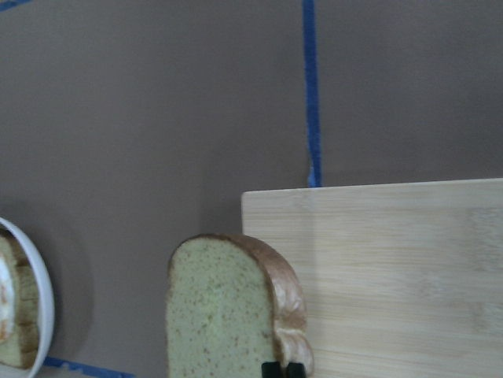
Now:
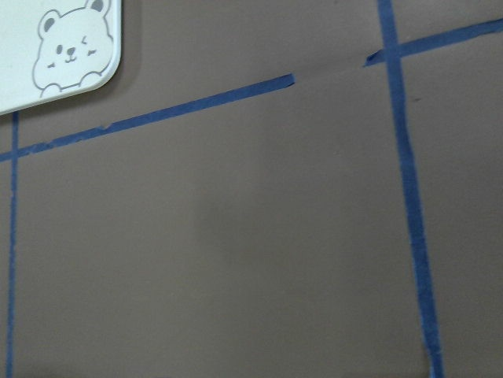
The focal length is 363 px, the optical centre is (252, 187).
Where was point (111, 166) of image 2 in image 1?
[68, 21]
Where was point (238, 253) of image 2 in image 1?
[170, 89]
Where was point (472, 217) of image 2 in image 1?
[355, 42]
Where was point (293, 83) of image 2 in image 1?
out of view
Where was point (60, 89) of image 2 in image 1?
out of view
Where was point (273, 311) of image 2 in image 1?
[196, 135]
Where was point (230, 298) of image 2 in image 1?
[162, 127]
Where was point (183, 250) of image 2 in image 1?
[126, 90]
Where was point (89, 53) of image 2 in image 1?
out of view
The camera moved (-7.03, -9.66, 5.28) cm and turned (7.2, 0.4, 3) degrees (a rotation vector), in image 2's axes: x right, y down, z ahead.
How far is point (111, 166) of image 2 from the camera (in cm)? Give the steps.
Same point in image 1: (68, 21)
Lens distortion: small
Corrected for the turn = (68, 21) rotated by (-7.2, -0.4, -3) degrees = (66, 82)
Shift in y = 82 - 166 = -84 px
Pixels from centre = 82 - 187 = -105 px
Depth = (focal length · move down - pixels from centre · move ahead) / shift = (363 · (-9.66) - (-105) · 5.28) / (-84) = (-3506.58 - (-554.4)) / (-84) = -2952.18 / (-84) = 35.1 cm
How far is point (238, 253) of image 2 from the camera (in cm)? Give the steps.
Same point in image 1: (170, 89)
Lens distortion: small
Corrected for the turn = (170, 89) rotated by (-7.2, -0.4, -3) degrees = (166, 141)
Shift in y = 141 - 253 = -112 px
Pixels from centre = 141 - 187 = -46 px
Depth = (focal length · move down - pixels from centre · move ahead) / shift = (363 · (-9.66) - (-46) · 5.28) / (-112) = (-3506.58 - (-242.88)) / (-112) = -3263.7 / (-112) = 29.1 cm
